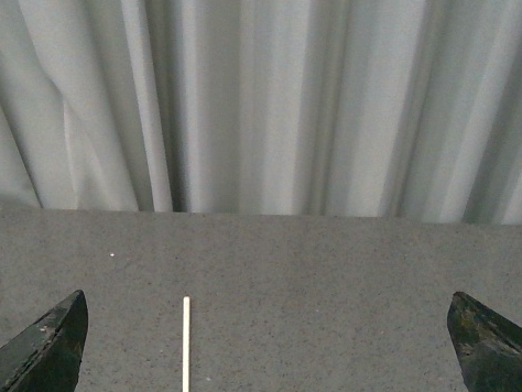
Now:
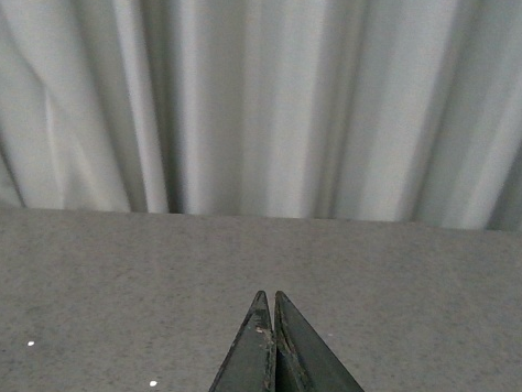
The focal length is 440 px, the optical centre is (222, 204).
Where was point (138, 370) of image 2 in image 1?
[147, 340]
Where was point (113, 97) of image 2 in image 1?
[124, 107]
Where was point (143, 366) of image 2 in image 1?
[152, 336]
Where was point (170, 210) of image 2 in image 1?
[174, 209]
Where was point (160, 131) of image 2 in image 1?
[165, 137]
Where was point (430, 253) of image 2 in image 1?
[409, 243]
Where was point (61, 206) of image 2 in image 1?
[75, 206]
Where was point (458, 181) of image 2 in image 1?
[435, 179]
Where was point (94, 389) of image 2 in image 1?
[110, 355]
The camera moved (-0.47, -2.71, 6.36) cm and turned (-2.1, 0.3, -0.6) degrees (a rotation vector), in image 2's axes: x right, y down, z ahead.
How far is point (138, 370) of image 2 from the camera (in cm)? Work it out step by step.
In image 1: (147, 340)
Lens distortion: small
Without the rotation = (147, 340) rotated by (2.1, -0.3, 0.6) degrees = (144, 322)
Disparity in y = 322 - 370 = -48 px
Pixels from centre = 322 - 204 = 118 px
Depth = (focal length * move down - pixels from centre * move ahead) / disparity = (440 * (-2.71) - 118 * 6.36) / (-48) = (-1192.4 - 750.48) / (-48) = -1942.88 / (-48) = 40.5 cm
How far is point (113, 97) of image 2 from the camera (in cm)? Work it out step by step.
In image 1: (124, 107)
Lens distortion: small
Without the rotation = (124, 107) rotated by (2.1, -0.3, 0.6) degrees = (122, 89)
Disparity in x = 122 - 113 = 9 px, too small to triangulate
Depth ~ 55.1 cm
